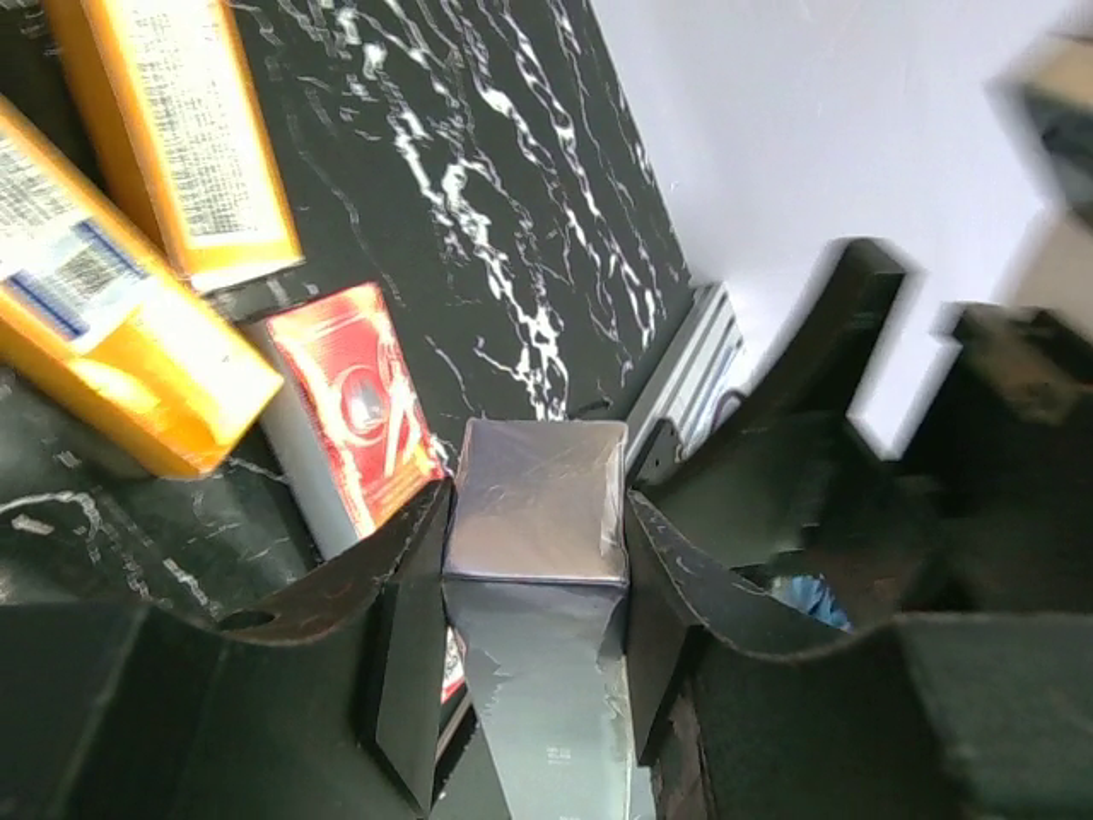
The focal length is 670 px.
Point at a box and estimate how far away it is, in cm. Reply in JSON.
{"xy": [157, 76], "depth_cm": 22.8}
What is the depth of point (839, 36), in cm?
52.6
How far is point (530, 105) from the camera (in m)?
0.469
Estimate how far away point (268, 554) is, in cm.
29.3
